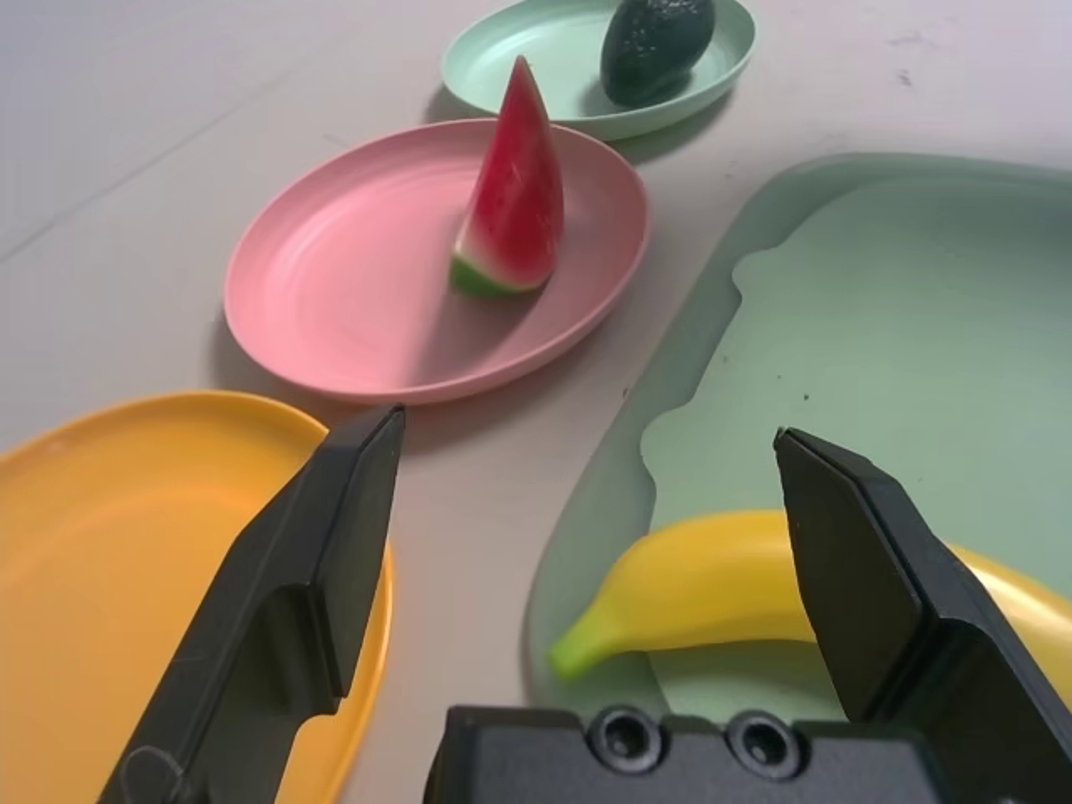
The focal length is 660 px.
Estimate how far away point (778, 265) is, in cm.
28.6
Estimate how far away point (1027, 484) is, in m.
0.203
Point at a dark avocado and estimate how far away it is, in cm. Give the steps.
Position in the image: (657, 42)
Opposite edges: (602, 55), (702, 55)
Size in the image = 702 - 602 = 100 px
Real size ~ 6.0 cm
Distance = focal length * real size / size in the image = 660 * 6.0 / 100 = 39.6 cm
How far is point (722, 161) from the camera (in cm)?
35.0
